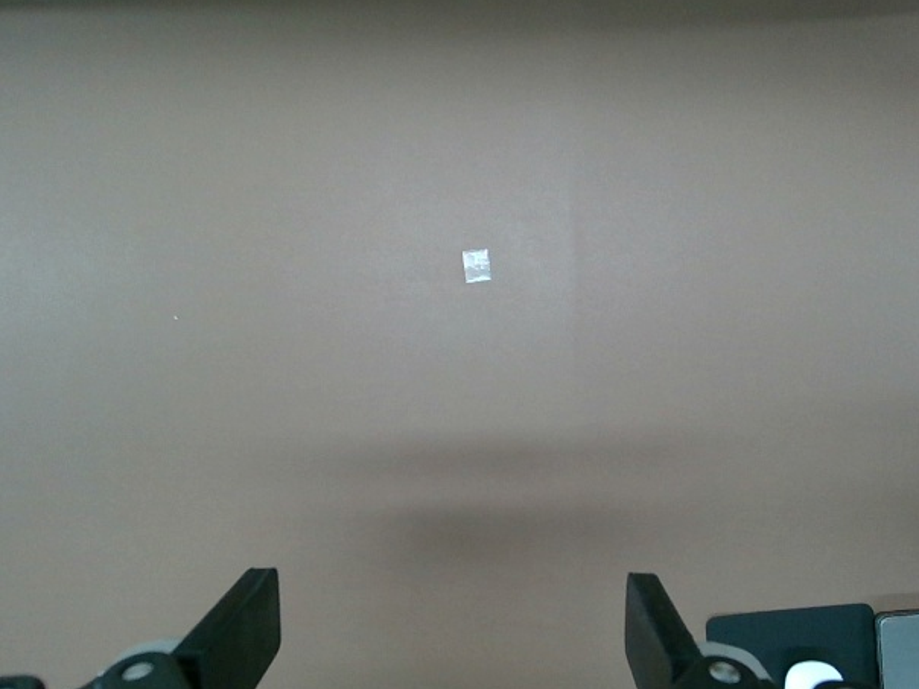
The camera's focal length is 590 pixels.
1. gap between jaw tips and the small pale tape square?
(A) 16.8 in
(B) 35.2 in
A
